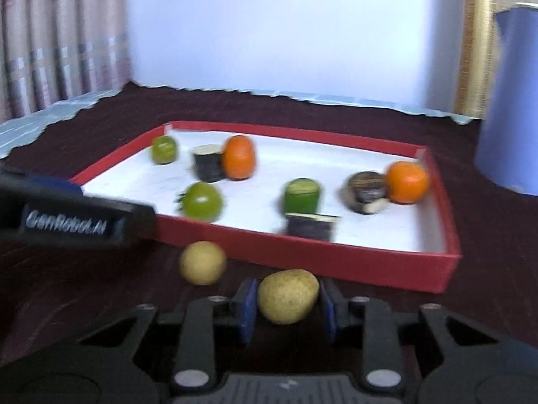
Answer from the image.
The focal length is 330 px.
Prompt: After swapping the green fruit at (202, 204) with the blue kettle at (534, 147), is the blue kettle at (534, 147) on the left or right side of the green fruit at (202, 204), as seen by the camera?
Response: Left

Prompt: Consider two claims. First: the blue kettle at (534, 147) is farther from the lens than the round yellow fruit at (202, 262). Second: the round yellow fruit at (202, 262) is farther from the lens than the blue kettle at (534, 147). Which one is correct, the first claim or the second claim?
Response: The first claim

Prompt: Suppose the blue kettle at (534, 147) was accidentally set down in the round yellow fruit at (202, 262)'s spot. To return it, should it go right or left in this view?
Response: Right

